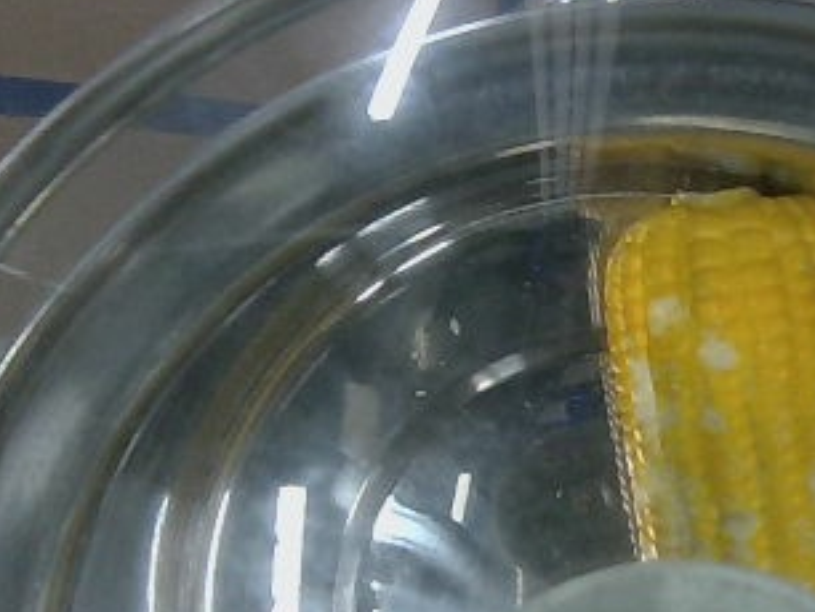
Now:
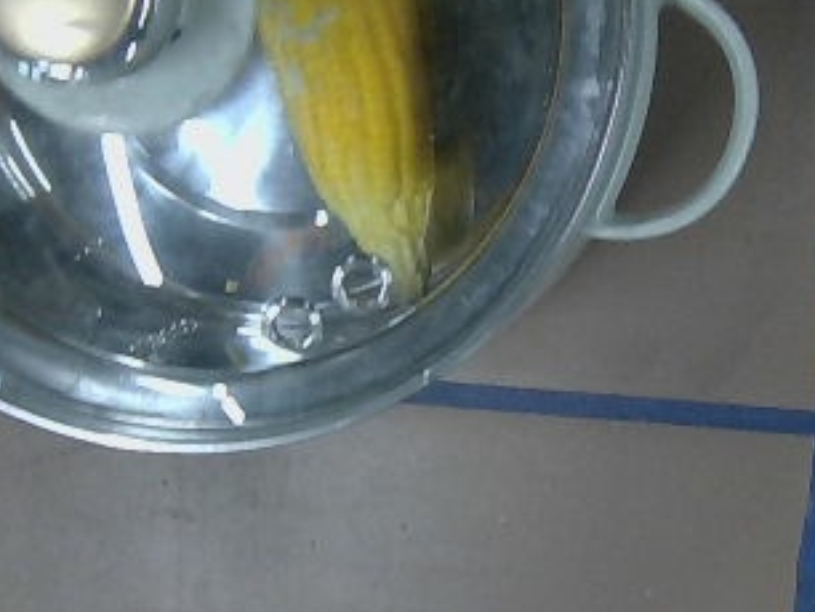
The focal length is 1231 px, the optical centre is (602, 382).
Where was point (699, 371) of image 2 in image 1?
out of view
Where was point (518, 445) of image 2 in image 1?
out of view
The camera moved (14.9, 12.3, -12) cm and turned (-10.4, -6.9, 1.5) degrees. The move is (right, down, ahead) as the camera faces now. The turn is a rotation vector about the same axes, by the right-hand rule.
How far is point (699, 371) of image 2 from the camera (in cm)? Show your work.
Same point in image 1: out of view, so can't triangulate
Depth: about 46.4 cm
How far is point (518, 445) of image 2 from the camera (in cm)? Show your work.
Same point in image 1: out of view, so can't triangulate
Depth: about 47.5 cm
